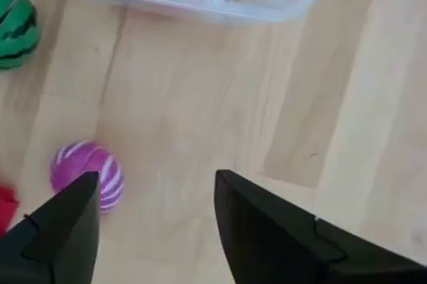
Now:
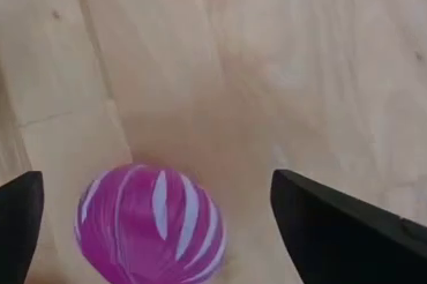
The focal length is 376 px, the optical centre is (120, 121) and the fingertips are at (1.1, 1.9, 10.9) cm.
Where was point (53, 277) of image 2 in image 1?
[9, 179]
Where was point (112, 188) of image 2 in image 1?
[85, 152]
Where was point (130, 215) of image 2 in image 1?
[90, 167]
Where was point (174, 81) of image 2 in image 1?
[133, 118]
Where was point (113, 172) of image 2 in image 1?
[88, 145]
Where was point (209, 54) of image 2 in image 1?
[156, 115]
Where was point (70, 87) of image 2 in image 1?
[82, 89]
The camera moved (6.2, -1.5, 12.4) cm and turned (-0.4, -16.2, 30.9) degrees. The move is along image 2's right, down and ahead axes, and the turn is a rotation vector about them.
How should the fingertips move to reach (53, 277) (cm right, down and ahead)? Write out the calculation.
Match in image 1: (9, 179)
Lens distortion: small
Without the rotation = (9, 179) rotated by (0.4, 16.2, -30.9) degrees = (156, 194)
Shift in x = 156 - 53 = 103 px
Pixels from centre = 156 - 120 = 36 px
Depth = (focal length * move right - pixels from centre * move ahead) / shift = (376 * 6.2 - 36 * 12.4) / 103 = (2331.2 - 446.4) / 103 = 1884.8 / 103 = 18.3 cm
Right of the camera = (x - centre x) * depth / focal length = (53 - 120) * 18.3 / 376 = -3.3 cm
Down from the camera = (y - centre y) * depth / focal length = (277 - 121) * 18.3 / 376 = 7.6 cm
From the fingertips = (right, down, depth) - fingertips = (-3.3, 7.6, 18.3) - (1.1, 1.9, 10.9) = (-4.4, 5.7, 7.4) cm
Would the fingertips close on that exact spot? no
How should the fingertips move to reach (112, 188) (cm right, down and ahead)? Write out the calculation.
Match in image 1: (85, 152)
Lens distortion: small
Without the rotation = (85, 152) rotated by (0.4, 16.2, -30.9) degrees = (208, 135)
Shift in x = 208 - 112 = 96 px
Pixels from centre = 208 - 120 = 88 px
Depth = (focal length * move right - pixels from centre * move ahead) / shift = (376 * 6.2 - 88 * 12.4) / 96 = (2331.2 - 1091.2) / 96 = 1240 / 96 = 12.9 cm
Right of the camera = (x - centre x) * depth / focal length = (112 - 120) * 12.9 / 376 = -0.3 cm
Down from the camera = (y - centre y) * depth / focal length = (188 - 121) * 12.9 / 376 = 2.3 cm
From the fingertips = (right, down, depth) - fingertips = (-0.3, 2.3, 12.9) - (1.1, 1.9, 10.9) = (-1.4, 0.4, 2.0) cm
Would the fingertips close on that exact spot? no
